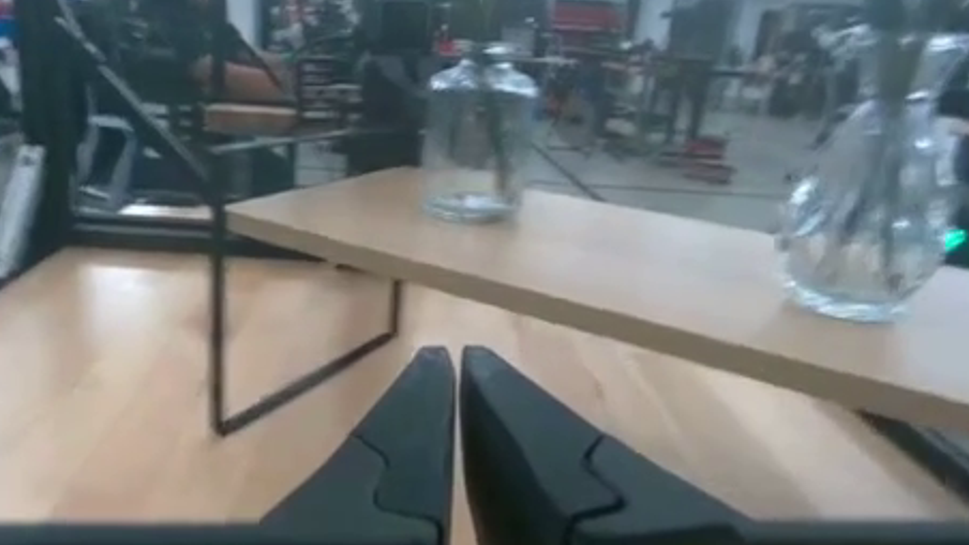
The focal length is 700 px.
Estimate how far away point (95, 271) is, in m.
0.681
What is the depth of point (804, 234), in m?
0.290
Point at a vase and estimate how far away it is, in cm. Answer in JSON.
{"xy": [871, 207], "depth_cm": 27.0}
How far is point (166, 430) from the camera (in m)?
0.432
